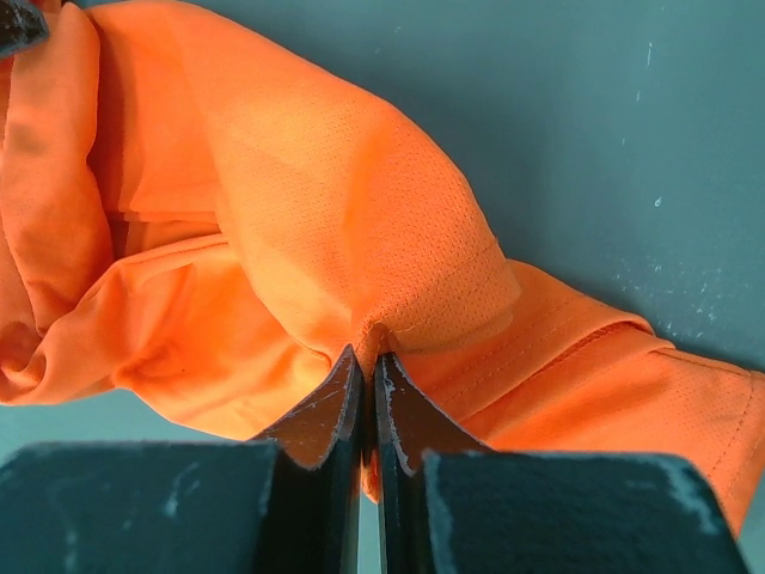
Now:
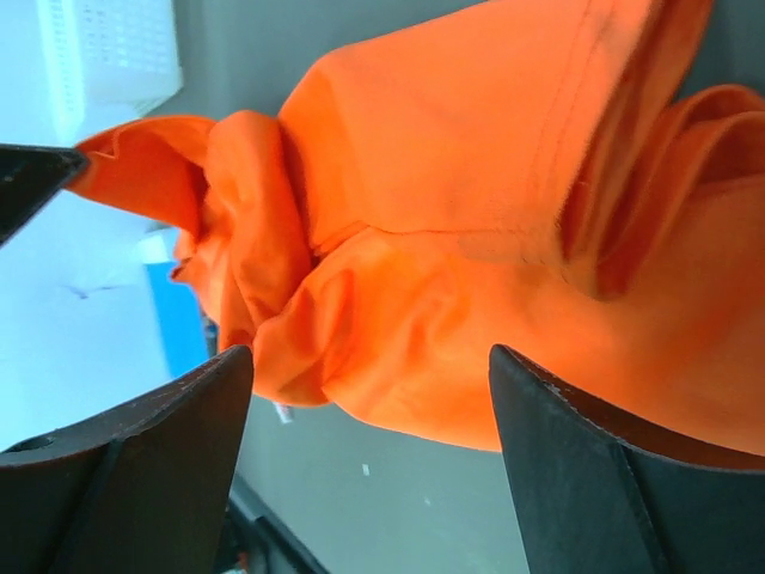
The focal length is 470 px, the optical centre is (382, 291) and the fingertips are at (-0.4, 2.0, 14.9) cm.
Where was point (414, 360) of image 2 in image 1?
[271, 381]
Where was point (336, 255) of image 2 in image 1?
[173, 251]
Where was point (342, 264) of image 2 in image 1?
[180, 263]
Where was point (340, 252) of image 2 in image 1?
[182, 246]
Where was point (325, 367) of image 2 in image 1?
[132, 363]
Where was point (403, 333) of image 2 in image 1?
[270, 357]
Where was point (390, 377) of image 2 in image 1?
[237, 393]
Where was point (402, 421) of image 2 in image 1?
[232, 429]
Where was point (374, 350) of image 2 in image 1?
[219, 364]
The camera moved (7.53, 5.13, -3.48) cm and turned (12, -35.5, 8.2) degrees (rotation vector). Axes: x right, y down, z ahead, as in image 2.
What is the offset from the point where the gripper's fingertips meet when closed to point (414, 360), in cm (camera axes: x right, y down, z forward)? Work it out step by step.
Match in image 1: (271, 381)
Lens distortion: small
Corrected for the turn = (271, 381) rotated by (-12, 35.5, -8.2) degrees = (602, 495)
Shift in x = 602 - 414 = 188 px
Pixels from centre = 602 - 382 = 220 px
Depth = (focal length * move right - pixels from centre * move ahead) / shift = (470 * 7.53 - 220 * (-3.48)) / 188 = (3539.1 - (-765.6)) / 188 = 4304.7 / 188 = 22.9 cm
Right of the camera = (x - centre x) * depth / focal length = (414 - 382) * 22.9 / 470 = 1.6 cm
Down from the camera = (y - centre y) * depth / focal length = (360 - 291) * 22.9 / 470 = 3.4 cm
From the fingertips = (right, down, depth) - fingertips = (1.6, 3.4, 22.9) - (-0.4, 2.0, 14.9) = (2.0, 1.4, 8.0) cm
If I closed now, would that point be between the fingertips? no
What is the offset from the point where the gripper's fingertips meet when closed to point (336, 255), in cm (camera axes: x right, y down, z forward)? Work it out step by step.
Match in image 1: (173, 251)
Lens distortion: small
Corrected for the turn = (173, 251) rotated by (-12, 35.5, -8.2) degrees = (481, 360)
Shift in x = 481 - 336 = 145 px
Pixels from centre = 481 - 382 = 99 px
Depth = (focal length * move right - pixels from centre * move ahead) / shift = (470 * 7.53 - 99 * (-3.48)) / 145 = (3539.1 - (-344.52)) / 145 = 3883.62 / 145 = 26.8 cm
Right of the camera = (x - centre x) * depth / focal length = (336 - 382) * 26.8 / 470 = -2.6 cm
Down from the camera = (y - centre y) * depth / focal length = (255 - 291) * 26.8 / 470 = -2.1 cm
From the fingertips = (right, down, depth) - fingertips = (-2.6, -2.1, 26.8) - (-0.4, 2.0, 14.9) = (-2.2, -4.1, 11.9) cm
If I closed now, would that point be between the fingertips? no
